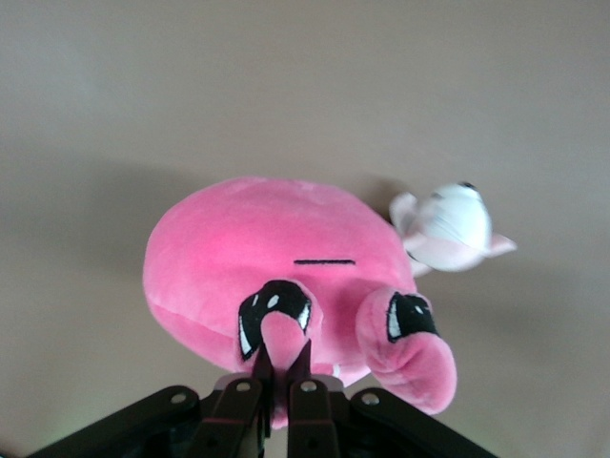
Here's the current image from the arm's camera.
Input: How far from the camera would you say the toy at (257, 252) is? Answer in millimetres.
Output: 190
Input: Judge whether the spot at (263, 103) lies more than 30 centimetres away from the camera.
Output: Yep.
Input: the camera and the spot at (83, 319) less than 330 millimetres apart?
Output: Nope.
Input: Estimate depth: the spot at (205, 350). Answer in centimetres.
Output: 19
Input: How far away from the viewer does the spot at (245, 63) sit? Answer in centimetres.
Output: 50
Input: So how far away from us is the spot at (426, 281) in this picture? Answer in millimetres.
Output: 630
